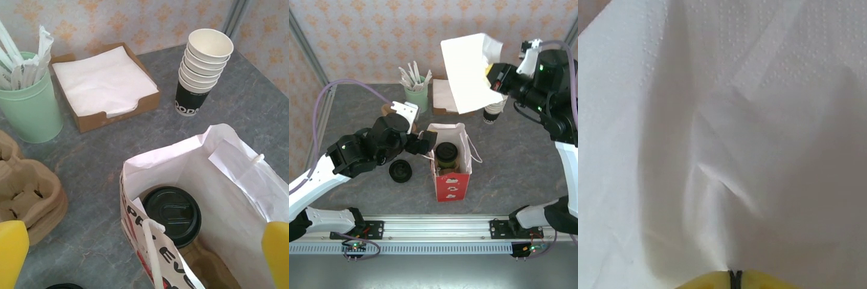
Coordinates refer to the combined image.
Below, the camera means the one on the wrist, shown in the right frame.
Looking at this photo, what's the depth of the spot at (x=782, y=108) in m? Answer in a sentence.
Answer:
The image puts the spot at (x=782, y=108) at a depth of 0.151 meters.
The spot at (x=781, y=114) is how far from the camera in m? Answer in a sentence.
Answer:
The spot at (x=781, y=114) lies at roughly 0.151 meters from the camera.
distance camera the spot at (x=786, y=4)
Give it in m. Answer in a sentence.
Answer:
The spot at (x=786, y=4) lies at roughly 0.151 meters from the camera.
